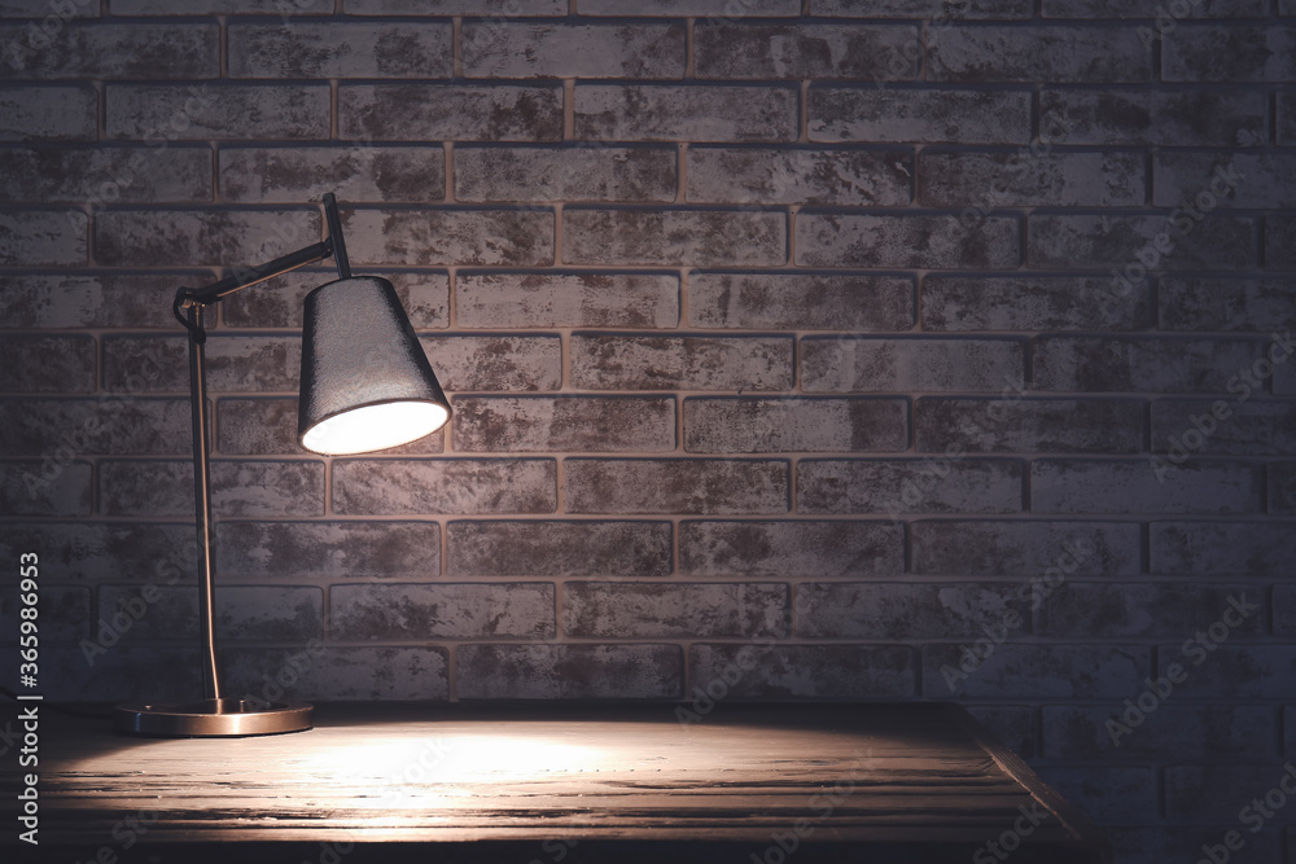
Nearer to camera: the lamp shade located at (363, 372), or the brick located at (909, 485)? the lamp shade
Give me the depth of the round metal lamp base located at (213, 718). roughly 118 cm
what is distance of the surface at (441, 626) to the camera roughly 140 cm
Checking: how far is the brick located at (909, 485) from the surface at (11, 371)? roughly 92 cm
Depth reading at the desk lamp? roughly 117 cm
